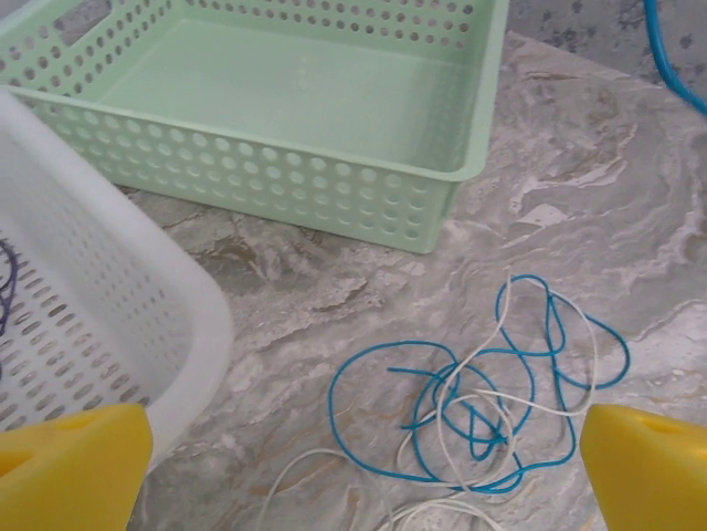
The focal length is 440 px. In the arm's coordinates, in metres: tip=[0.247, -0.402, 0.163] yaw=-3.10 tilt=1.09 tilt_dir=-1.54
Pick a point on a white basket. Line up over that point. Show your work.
White basket: pixel (118, 320)
Going straight down, the gripper lands at: (357, 516)
Gap right in the image ≈ -0.137 m
Gap up in the image ≈ 0.094 m
Image right, in the arm's axes = (cos(yaw), sin(yaw)) = (cos(-3.10), sin(-3.10)) = (-0.999, -0.042)
Image up, in the arm's axes = (-sin(yaw), cos(yaw)) = (0.042, -0.999)
Move = gap right * image right + gap up * image up = -0.137 * (-0.999, -0.042) + 0.094 * (0.042, -0.999) = (0.141, -0.088) m
Goal = tip + move = (0.247, -0.402) + (0.141, -0.088) = (0.388, -0.490) m
Length of the move = sqrt(0.141^2 + (-0.088)^2) = 0.166 m
Lined up already (within 0.02 m)? 0.166 >= 0.02, so no
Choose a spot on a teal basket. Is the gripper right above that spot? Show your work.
Teal basket: pixel (335, 116)
Going straight down, the gripper lands at: (357, 516)
Gap right in the image ≈ -0.022 m
Gap up in the image ≈ 0.299 m
Image right, in the arm's axes = (cos(yaw), sin(yaw)) = (cos(-3.10), sin(-3.10)) = (-0.999, -0.042)
Image up, in the arm's axes = (-sin(yaw), cos(yaw)) = (0.042, -0.999)
Move = gap right * image right + gap up * image up = -0.022 * (-0.999, -0.042) + 0.299 * (0.042, -0.999) = (0.035, -0.298) m
Goal = tip + move = (0.247, -0.402) + (0.035, -0.298) = (0.282, -0.700) m
Length of the move = sqrt(0.035^2 + (-0.298)^2) = 0.300 m
Lined up (within 0.02 m)? 0.300 >= 0.02, so no
